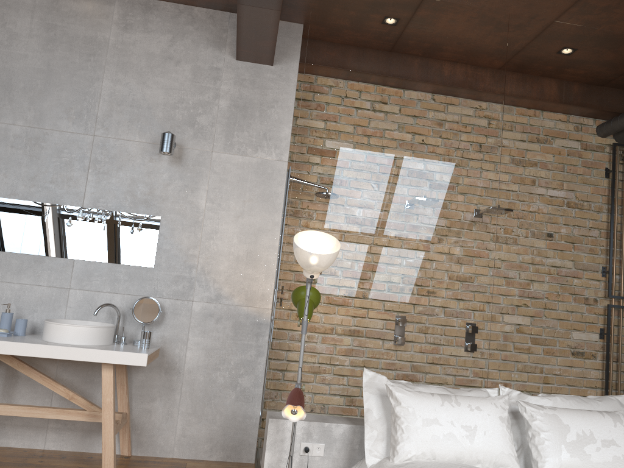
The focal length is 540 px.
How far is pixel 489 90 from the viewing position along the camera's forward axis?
12.3ft

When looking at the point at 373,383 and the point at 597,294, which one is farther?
the point at 597,294

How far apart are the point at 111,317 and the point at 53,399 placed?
668 millimetres

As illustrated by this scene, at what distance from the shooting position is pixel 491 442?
2.84 metres

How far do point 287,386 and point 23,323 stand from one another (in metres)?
1.81

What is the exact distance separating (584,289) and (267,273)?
2.22m

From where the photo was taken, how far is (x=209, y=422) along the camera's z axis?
3.87m

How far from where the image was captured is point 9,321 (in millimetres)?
3598

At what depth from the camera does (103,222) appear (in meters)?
3.92

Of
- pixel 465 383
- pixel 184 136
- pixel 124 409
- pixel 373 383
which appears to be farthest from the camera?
pixel 184 136

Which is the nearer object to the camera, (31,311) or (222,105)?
(31,311)

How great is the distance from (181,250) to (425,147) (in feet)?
6.21

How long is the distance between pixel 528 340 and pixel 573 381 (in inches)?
16.0

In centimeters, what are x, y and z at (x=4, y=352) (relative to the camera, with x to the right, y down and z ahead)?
(-183, 70, 321)

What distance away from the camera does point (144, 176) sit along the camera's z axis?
4.00 metres

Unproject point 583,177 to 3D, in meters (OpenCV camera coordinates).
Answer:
(1.90, -0.39, 3.78)

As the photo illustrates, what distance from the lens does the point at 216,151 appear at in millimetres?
4096

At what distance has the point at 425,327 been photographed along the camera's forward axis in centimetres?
351

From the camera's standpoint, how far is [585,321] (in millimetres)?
3665

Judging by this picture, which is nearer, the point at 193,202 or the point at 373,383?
the point at 373,383

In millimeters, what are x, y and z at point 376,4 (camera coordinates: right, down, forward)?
(447, -1581, 3724)

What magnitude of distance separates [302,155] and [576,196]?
194 centimetres

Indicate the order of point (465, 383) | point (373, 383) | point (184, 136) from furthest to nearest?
point (184, 136)
point (465, 383)
point (373, 383)
